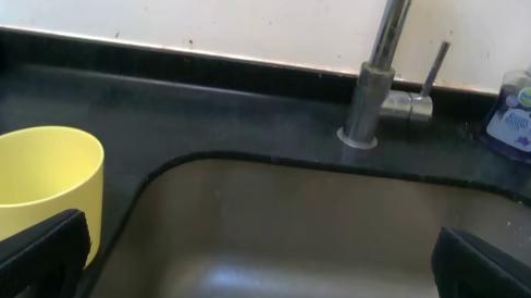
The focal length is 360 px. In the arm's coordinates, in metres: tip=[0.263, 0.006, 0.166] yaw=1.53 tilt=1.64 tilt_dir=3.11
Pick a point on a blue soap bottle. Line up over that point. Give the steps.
Blue soap bottle: pixel (529, 114)
Where the gripper would land: below the picture
Offset right in the picture ≈ 0.268 m
Offset up in the picture ≈ 0.265 m
Picture right, in the arm's axes = (cos(yaw), sin(yaw)) = (cos(1.53), sin(1.53)) = (0.041, 0.999)
Picture up, in the arm's axes = (-sin(yaw), cos(yaw)) = (-0.999, 0.041)
Move = offset right × picture right + offset up × picture up = 0.268 × (0.041, 0.999) + 0.265 × (-0.999, 0.041) = (-0.254, 0.279) m
Goal = tip + move = (0.263, 0.006) + (-0.254, 0.279) = (0.009, 0.285) m
Length of the move = √((-0.254)² + 0.279²) = 0.377 m
Already lined up (within 0.02 m)? 0.377 ≥ 0.02, so no
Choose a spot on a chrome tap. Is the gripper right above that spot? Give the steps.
Chrome tap: pixel (382, 54)
Where the gripper would land: below the picture
Offset right in the picture ≈ 0.102 m
Offset up in the picture ≈ 0.263 m
Picture right, in the arm's axes = (cos(yaw), sin(yaw)) = (cos(1.53), sin(1.53)) = (0.041, 0.999)
Picture up, in the arm's axes = (-sin(yaw), cos(yaw)) = (-0.999, 0.041)
Move = offset right × picture right + offset up × picture up = 0.102 × (0.041, 0.999) + 0.263 × (-0.999, 0.041) = (-0.259, 0.113) m
Goal = tip + move = (0.263, 0.006) + (-0.259, 0.113) = (0.004, 0.119) m
Length of the move = √((-0.259)² + 0.113²) = 0.283 m
Lined up (within 0.02 m)? 0.283 ≥ 0.02, so no
